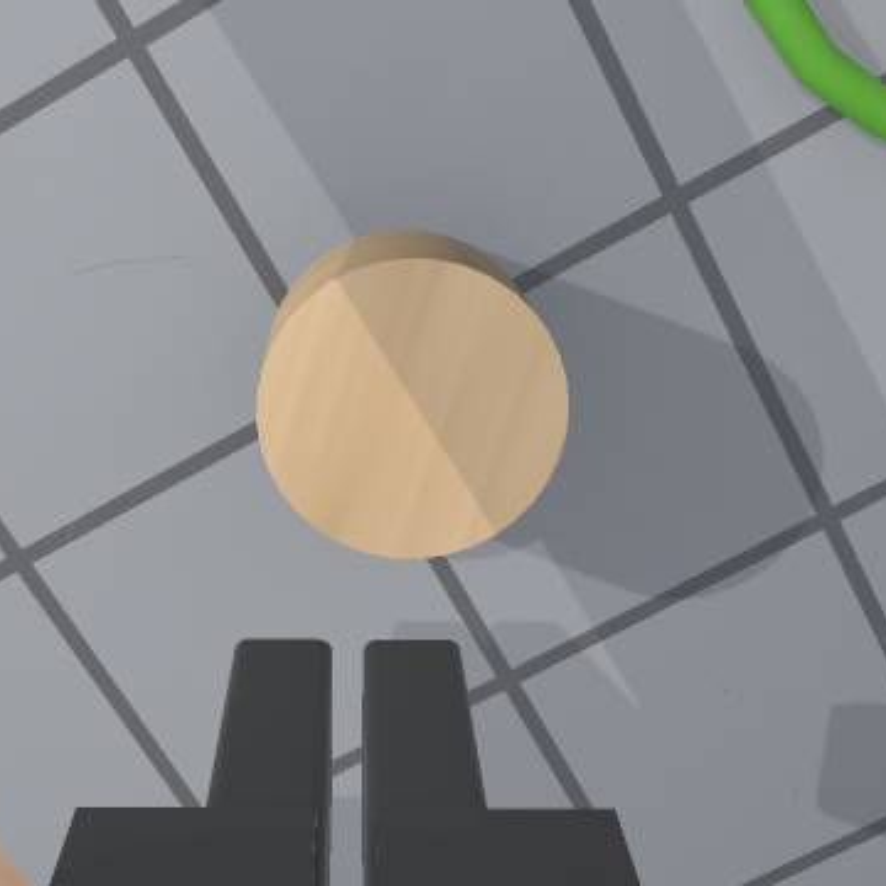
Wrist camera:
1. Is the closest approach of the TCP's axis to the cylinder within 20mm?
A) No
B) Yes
A) No
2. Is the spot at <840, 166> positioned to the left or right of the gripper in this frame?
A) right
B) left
A) right
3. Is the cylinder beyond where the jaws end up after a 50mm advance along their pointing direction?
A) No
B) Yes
A) No
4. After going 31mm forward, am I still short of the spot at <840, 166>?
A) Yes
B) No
A) Yes
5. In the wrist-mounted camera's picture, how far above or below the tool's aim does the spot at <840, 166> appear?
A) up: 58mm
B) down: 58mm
A) up: 58mm
